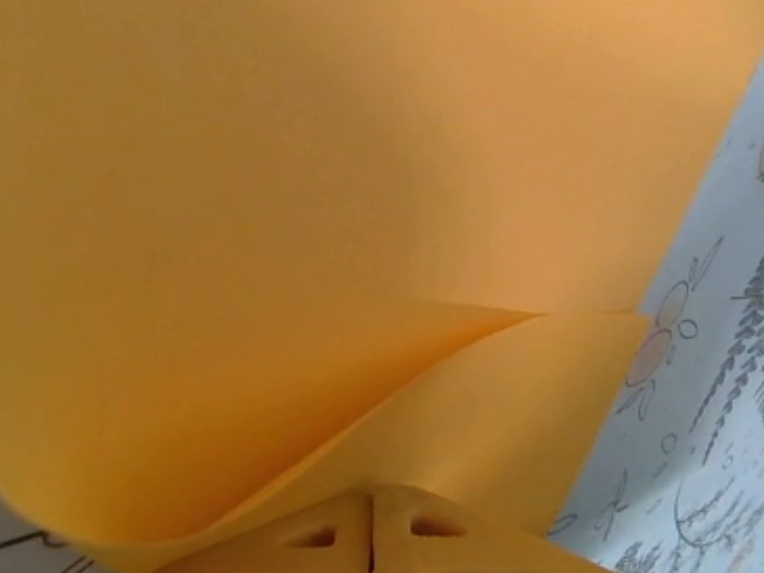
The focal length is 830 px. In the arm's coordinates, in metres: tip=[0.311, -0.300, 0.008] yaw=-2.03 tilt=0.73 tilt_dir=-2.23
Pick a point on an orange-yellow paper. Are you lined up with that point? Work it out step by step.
Orange-yellow paper: at (335, 40)
Going straight down, the gripper lands at: (358, 519)
Gap right in the image ≈ -0.002 m
Gap up in the image ≈ 0.058 m
Image right, in the arm's axes = (cos(yaw), sin(yaw)) = (cos(-2.03), sin(-2.03)) = (-0.443, -0.896)
Image up, in the arm's axes = (-sin(yaw), cos(yaw)) = (0.896, -0.443)
Move = gap right × image right + gap up × image up = -0.002 × (-0.443, -0.896) + 0.058 × (0.896, -0.443) = (0.053, -0.024) m
New position = tip + move = (0.311, -0.300) + (0.053, -0.024) = (0.364, -0.324) m
Length of the move = √(0.053² + (-0.024)²) = 0.058 m
Lined up (within 0.02 m)? 0.058 ≥ 0.02, so no
